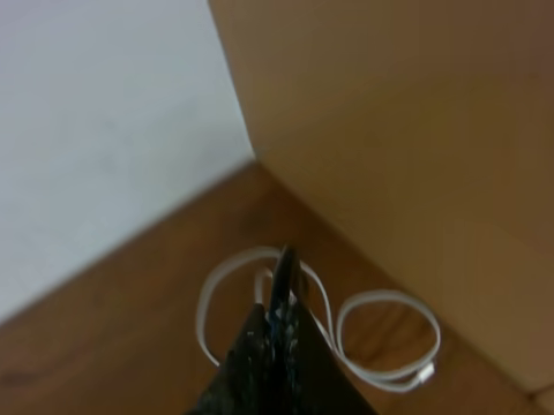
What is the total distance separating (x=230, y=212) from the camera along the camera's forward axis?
491mm

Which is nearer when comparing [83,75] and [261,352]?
[261,352]

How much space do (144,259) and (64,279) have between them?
10.3 centimetres

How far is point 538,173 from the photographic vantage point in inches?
7.55

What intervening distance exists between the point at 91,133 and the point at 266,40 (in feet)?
0.654

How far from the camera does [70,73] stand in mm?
332

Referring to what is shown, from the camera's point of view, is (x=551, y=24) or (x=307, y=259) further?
(x=307, y=259)

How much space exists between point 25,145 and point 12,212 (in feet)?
0.250

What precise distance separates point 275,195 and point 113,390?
11.32 inches

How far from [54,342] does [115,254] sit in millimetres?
119

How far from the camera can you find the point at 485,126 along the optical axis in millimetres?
205

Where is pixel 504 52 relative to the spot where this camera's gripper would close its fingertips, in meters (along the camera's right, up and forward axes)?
(0.105, 0.104, 0.074)

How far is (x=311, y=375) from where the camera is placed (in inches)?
2.40

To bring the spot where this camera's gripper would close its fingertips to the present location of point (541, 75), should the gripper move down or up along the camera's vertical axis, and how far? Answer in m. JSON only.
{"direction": "up", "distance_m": 0.091}

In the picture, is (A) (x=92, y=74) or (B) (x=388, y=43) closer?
(B) (x=388, y=43)

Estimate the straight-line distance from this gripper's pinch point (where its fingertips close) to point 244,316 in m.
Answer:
0.321

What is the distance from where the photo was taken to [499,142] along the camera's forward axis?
20.2 cm

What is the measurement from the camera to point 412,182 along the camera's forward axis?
28.1 centimetres

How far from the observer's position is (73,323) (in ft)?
1.378

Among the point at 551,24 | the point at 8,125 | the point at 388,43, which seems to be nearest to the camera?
the point at 551,24

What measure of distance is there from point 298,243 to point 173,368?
0.192 metres

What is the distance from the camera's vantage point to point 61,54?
319mm

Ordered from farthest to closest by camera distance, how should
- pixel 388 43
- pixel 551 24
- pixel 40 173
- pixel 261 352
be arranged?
1. pixel 40 173
2. pixel 388 43
3. pixel 551 24
4. pixel 261 352

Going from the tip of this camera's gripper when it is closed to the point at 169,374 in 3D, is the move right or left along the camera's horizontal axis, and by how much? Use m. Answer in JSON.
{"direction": "left", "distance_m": 0.107}

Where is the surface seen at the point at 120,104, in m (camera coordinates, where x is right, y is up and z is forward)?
(-0.160, 0.106, 0.377)

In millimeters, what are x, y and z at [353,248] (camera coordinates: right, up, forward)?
(88, -47, 436)

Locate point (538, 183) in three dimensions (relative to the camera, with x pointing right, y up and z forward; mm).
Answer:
(135, 12, 195)
